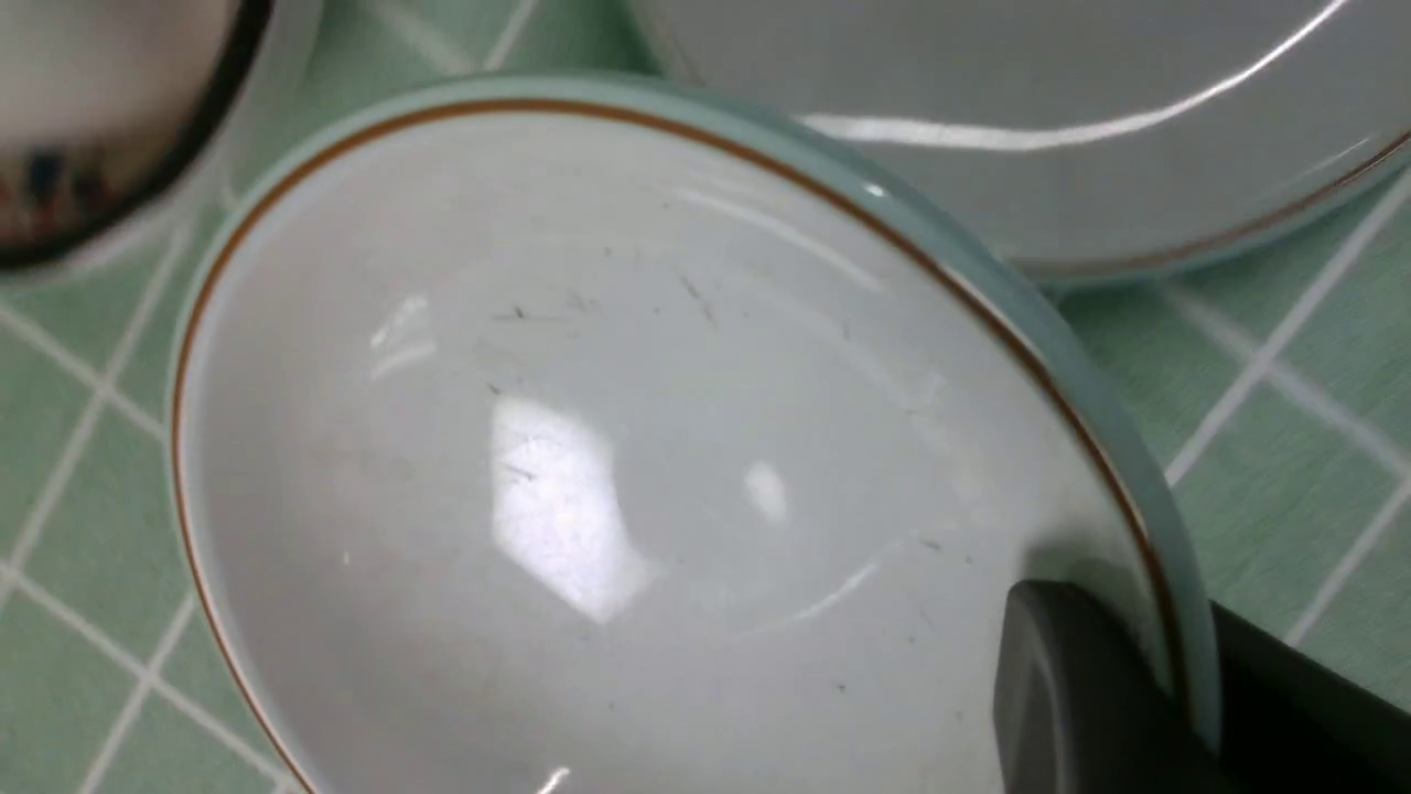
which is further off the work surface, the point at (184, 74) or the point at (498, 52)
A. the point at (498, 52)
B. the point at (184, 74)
B
